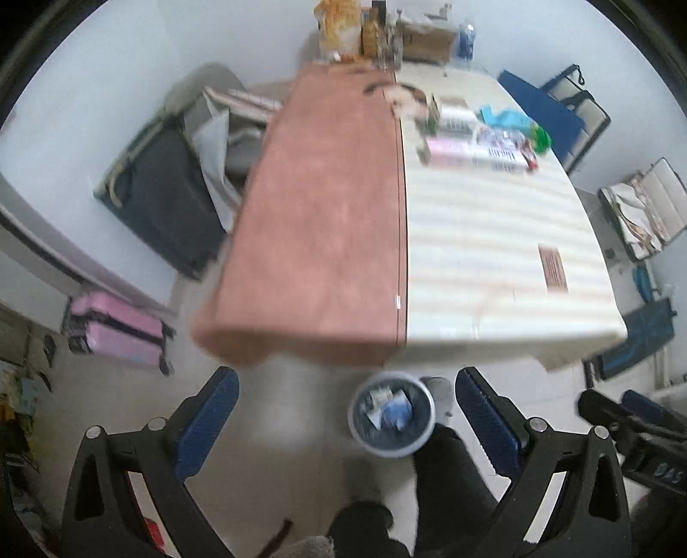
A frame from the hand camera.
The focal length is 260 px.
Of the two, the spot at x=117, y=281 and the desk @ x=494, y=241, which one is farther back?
The spot at x=117, y=281
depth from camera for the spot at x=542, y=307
29.4 cm
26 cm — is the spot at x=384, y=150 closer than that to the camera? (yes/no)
No
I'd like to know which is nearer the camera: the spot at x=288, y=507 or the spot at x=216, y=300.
The spot at x=216, y=300
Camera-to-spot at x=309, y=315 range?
31.5 cm
